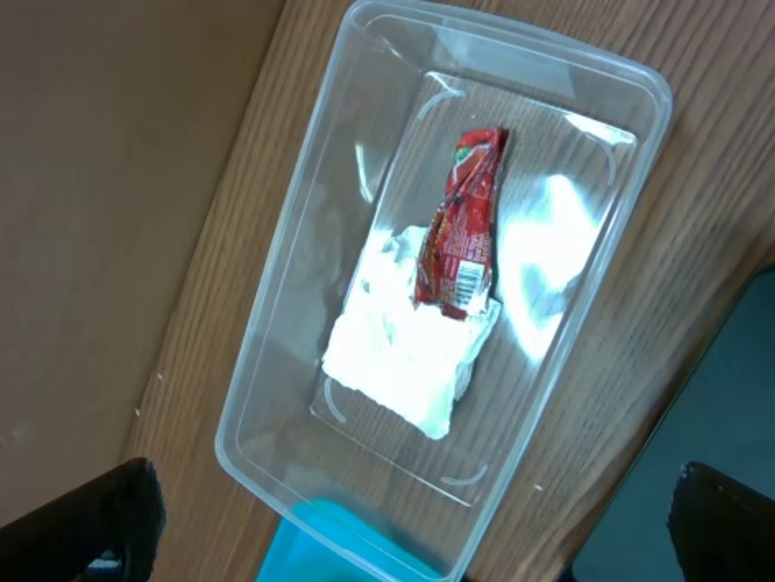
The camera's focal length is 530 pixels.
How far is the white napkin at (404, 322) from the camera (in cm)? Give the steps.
Actual span ~ 11.2 cm
Endpoints: (347, 298), (477, 354)
Apparent span = sqrt((477 - 347)**2 + (354 - 298)**2) = 142 px
Distance from the camera = focal length * actual span / apparent span = 530 * 11.2 / 142 = 41.8 cm
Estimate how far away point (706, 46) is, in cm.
32.0
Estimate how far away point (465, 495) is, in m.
0.403
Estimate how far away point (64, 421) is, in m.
0.458
